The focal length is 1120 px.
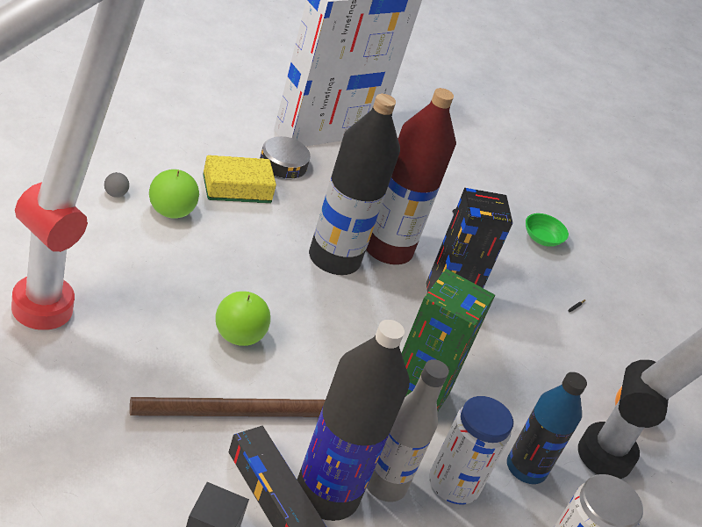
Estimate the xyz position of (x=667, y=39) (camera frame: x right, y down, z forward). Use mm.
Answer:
(773, -546, 2729)

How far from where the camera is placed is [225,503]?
4.411 ft

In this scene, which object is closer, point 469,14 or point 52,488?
point 52,488

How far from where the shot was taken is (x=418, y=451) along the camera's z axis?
4.632 feet

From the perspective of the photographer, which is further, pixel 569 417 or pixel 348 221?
pixel 348 221

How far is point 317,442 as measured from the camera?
137.2 cm

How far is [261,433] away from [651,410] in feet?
1.73

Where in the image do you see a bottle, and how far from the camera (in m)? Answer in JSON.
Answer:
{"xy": [356, 190], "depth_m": 1.675}

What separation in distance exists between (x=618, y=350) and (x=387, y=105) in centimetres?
57.4

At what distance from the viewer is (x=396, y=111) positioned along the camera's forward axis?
7.175 feet

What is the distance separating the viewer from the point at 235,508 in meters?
1.34

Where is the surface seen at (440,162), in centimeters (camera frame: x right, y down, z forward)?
(13.6, -15.4, 170.9)

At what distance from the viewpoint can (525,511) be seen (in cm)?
152.5

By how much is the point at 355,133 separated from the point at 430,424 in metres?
0.47

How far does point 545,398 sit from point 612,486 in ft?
0.47

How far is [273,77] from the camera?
216.5 centimetres

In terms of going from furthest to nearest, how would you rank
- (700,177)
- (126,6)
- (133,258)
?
(700,177)
(133,258)
(126,6)

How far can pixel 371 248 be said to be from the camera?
6.026ft
